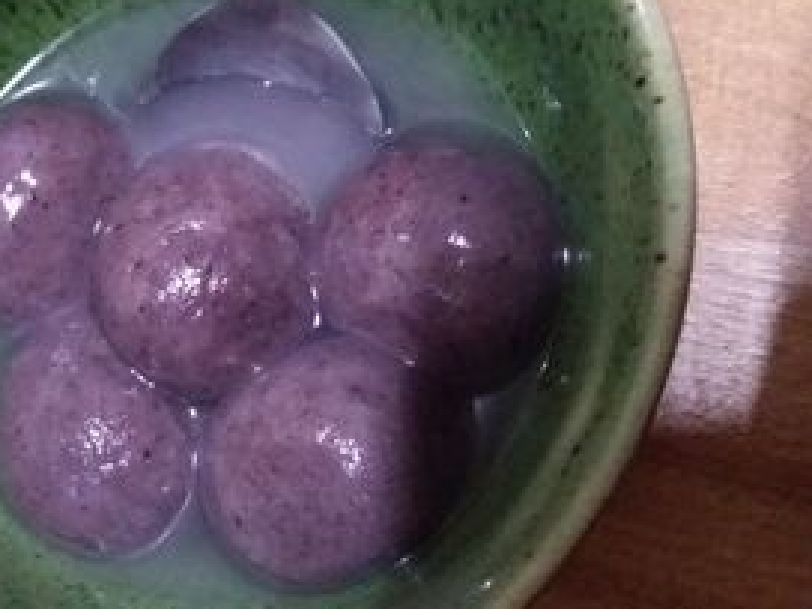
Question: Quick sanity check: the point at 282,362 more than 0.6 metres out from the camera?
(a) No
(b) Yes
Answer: a

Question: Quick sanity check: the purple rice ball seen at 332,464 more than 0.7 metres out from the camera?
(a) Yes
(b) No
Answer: b

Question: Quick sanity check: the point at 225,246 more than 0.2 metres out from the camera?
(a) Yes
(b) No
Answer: a

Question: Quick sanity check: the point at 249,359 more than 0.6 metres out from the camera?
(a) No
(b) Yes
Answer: a

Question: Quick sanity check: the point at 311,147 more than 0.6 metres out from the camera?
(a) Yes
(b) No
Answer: b

